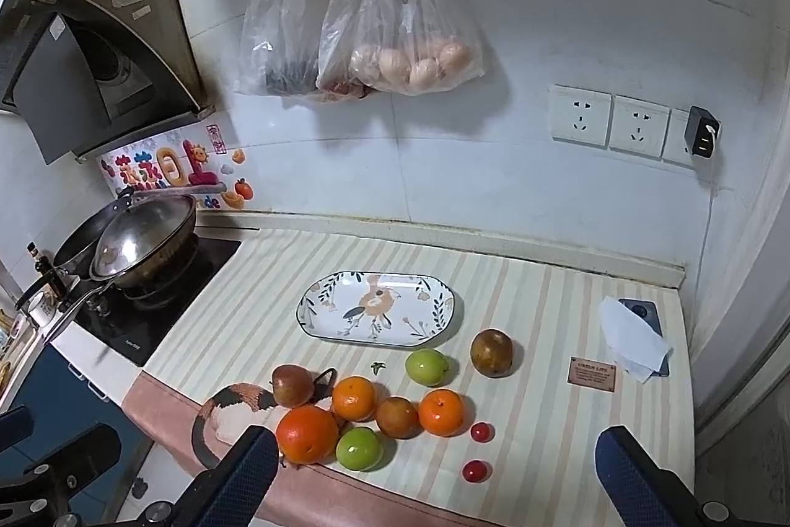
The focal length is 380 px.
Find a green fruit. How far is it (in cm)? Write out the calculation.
Location: (358, 451)
Opposite edges: (346, 432), (370, 468)
Apparent span = √((370 - 346)² + (468 - 432)²) = 43 px
True span ≈ 5.4 cm
Distance from the camera = focal length · true span / apparent span = 380 · 5.4 / 43 = 47.7 cm
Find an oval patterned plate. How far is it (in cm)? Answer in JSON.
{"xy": [403, 310], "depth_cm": 65.0}
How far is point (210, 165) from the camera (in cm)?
78.8
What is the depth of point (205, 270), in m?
0.81
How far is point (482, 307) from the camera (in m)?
0.65
